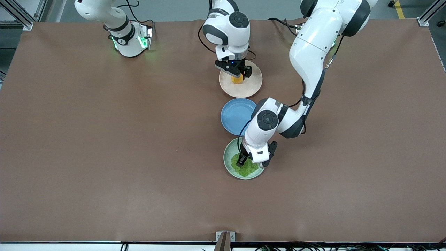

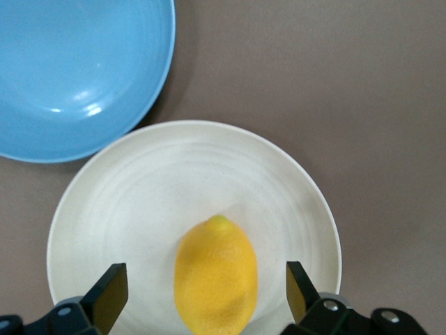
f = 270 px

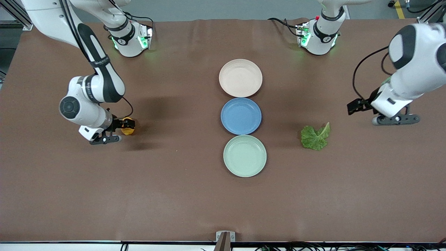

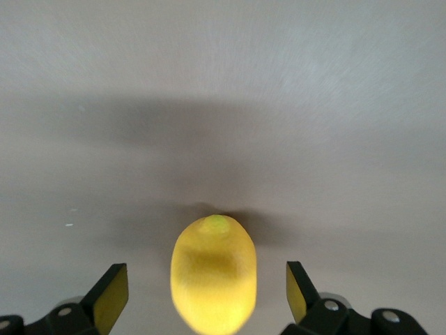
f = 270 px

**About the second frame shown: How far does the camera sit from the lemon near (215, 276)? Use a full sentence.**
Measured from the camera, the lemon near (215, 276) is 7.4 in away.

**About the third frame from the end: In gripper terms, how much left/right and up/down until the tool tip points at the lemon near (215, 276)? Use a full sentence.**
To point right at the lemon near (215, 276), I need to shift 0.2 in to the right and 0.7 in down.

